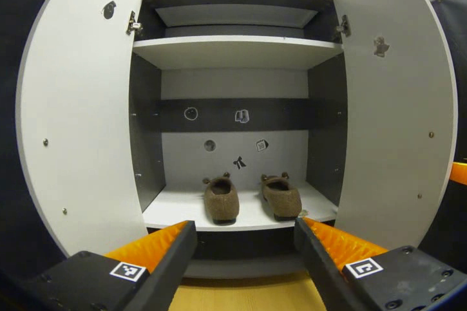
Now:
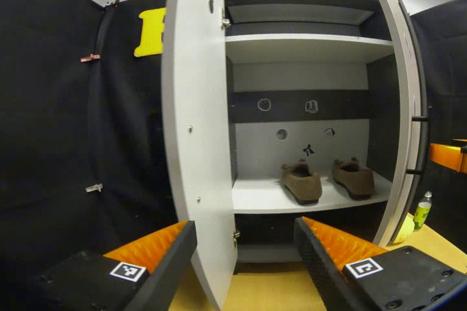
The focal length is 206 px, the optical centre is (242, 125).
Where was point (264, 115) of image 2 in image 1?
[191, 125]
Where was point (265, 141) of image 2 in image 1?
[192, 153]
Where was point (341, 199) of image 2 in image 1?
[262, 219]
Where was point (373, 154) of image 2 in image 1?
[313, 168]
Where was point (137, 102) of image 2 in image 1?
hidden
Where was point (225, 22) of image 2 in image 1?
[134, 27]
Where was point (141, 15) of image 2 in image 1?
hidden
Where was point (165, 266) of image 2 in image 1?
on the gripper
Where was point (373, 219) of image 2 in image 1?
hidden
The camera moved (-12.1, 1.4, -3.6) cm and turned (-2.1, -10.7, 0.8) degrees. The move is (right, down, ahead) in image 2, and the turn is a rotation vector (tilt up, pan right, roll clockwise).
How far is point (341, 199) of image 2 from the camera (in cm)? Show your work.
Same point in image 1: (262, 219)
Lens distortion: too large to triangulate
Depth ≈ 45.1 cm
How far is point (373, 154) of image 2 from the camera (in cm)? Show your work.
Same point in image 1: (313, 168)
Lens distortion: too large to triangulate
Depth ≈ 62.2 cm
